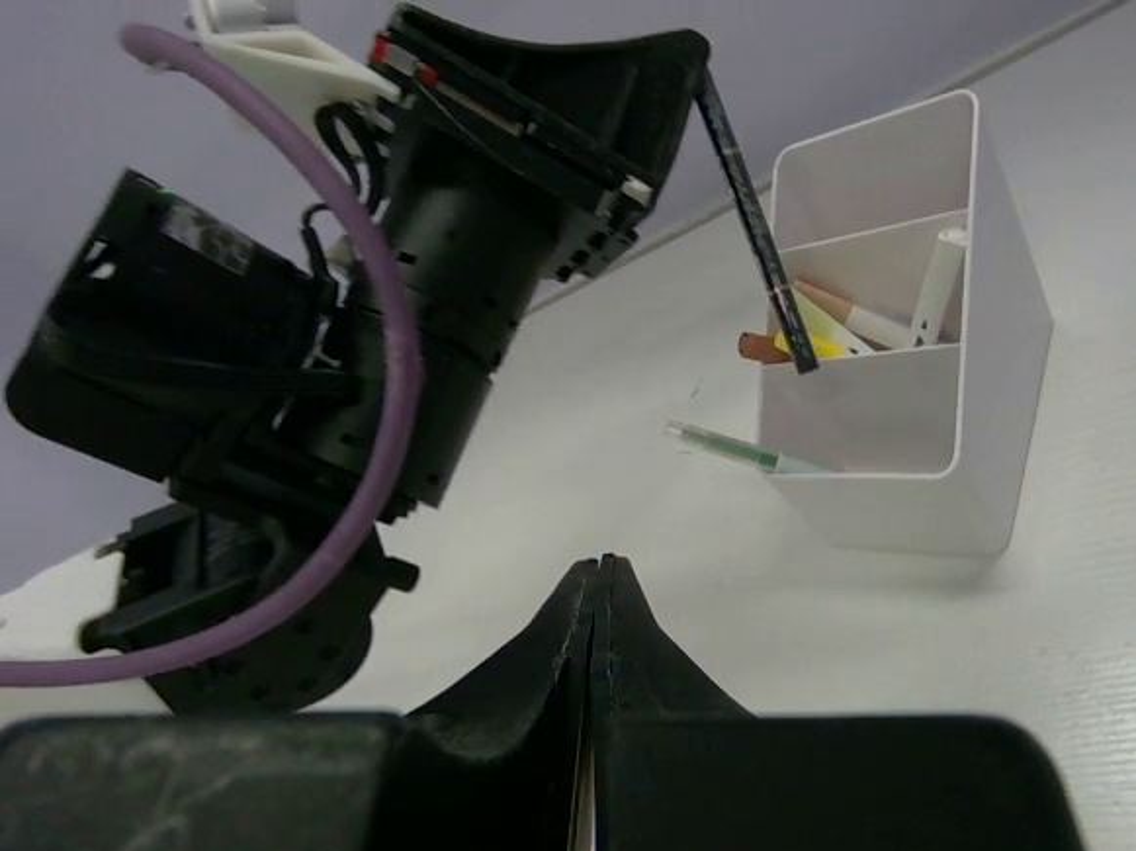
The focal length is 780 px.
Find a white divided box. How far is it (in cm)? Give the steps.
Pixel: (923, 431)
Endpoints: (894, 551), (922, 103)
Span in the image = √((922 - 894)² + (551 - 103)²) = 449 px
Actual span ≈ 19.4 cm
Distance = focal length × actual span / span in the image = 780 × 19.4 / 449 = 33.7 cm
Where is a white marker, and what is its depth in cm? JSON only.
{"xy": [945, 268], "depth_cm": 31.0}
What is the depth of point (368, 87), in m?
0.229
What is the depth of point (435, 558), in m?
0.617
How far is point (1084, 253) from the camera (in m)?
0.393
